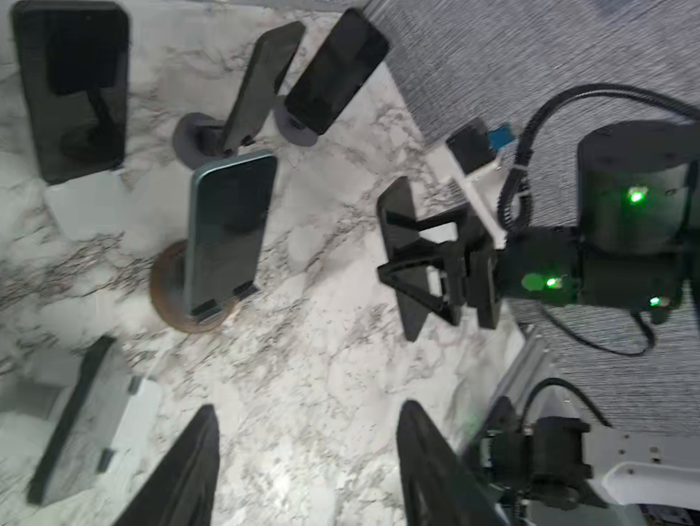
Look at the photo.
depth of the phone at (353, 52)
=> 45.9 centimeters from the camera.
For the phone at (353, 52), is its width over 5 centimeters? True or false?
=> true
